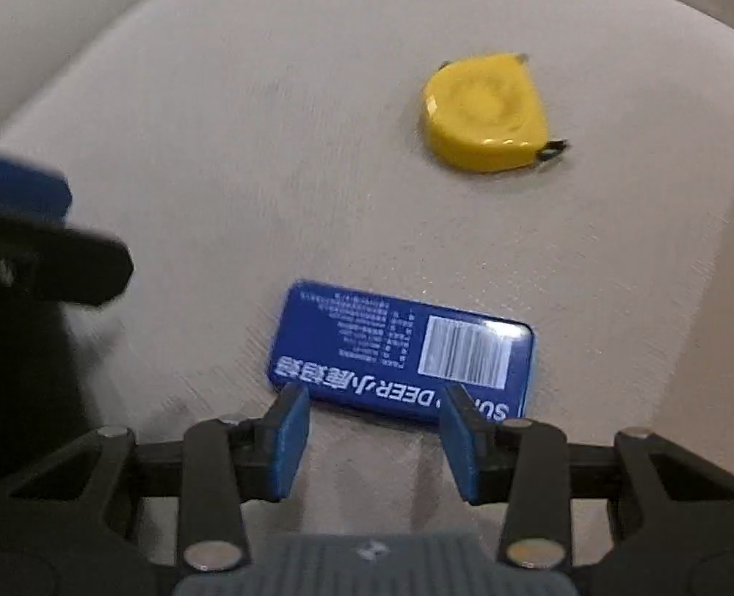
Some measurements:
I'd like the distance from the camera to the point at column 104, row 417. 205 millimetres.
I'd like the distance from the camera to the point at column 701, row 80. 249 millimetres.
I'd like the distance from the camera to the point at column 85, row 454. 82 millimetres.
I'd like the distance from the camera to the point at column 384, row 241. 226 millimetres.
